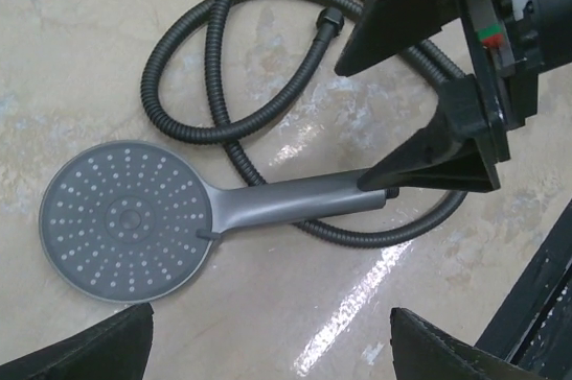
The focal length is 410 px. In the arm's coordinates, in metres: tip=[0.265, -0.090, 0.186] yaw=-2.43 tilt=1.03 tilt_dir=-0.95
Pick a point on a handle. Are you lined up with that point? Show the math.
Handle: at (328, 195)
Where the gripper would land if it went straight down: (243, 319)
Gap right in the image ≈ 0.059 m
Gap up in the image ≈ 0.091 m
Image right, in the arm's axes = (cos(yaw), sin(yaw)) = (cos(-2.43), sin(-2.43)) = (-0.757, -0.653)
Image up, in the arm's axes = (-sin(yaw), cos(yaw)) = (0.653, -0.757)
Move = gap right × image right + gap up × image up = 0.059 × (-0.757, -0.653) + 0.091 × (0.653, -0.757) = (0.015, -0.107) m
Target = tip + move = (0.265, -0.090) + (0.015, -0.107) = (0.280, -0.197) m
Length of the move = √(0.015² + (-0.107)²) = 0.108 m
Lined up (within 0.02 m)? 0.108 ≥ 0.02, so no
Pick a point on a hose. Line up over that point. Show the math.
Hose: at (424, 57)
Where the gripper would land if it went straight down: (243, 319)
Gap right in the image ≈ 0.158 m
Gap up in the image ≈ 0.239 m
Image right, in the arm's axes = (cos(yaw), sin(yaw)) = (cos(-2.43), sin(-2.43)) = (-0.757, -0.653)
Image up, in the arm's axes = (-sin(yaw), cos(yaw)) = (0.653, -0.757)
Move = gap right × image right + gap up × image up = 0.158 × (-0.757, -0.653) + 0.239 × (0.653, -0.757) = (0.036, -0.284) m
Target = tip + move = (0.265, -0.090) + (0.036, -0.284) = (0.301, -0.374) m
Length of the move = √(0.036² + (-0.284)²) = 0.286 m
Lined up to begin with (within 0.02 m)? 0.286 ≥ 0.02, so no
